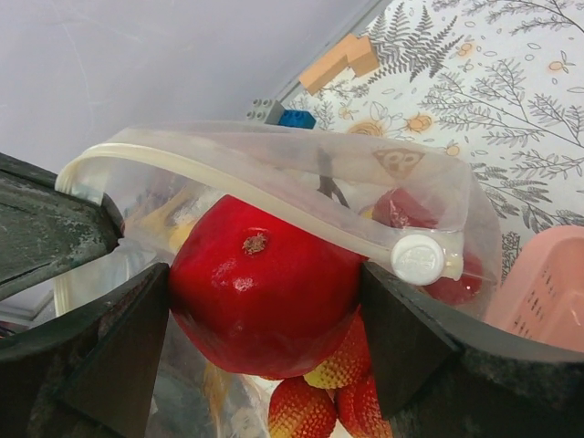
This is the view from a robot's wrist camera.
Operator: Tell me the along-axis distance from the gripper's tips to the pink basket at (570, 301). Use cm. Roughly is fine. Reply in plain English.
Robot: 4 cm from the fingertips.
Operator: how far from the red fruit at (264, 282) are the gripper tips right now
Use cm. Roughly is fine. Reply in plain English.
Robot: roughly 3 cm
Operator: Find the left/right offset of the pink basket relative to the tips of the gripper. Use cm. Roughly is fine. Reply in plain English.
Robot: Close to 19 cm right.
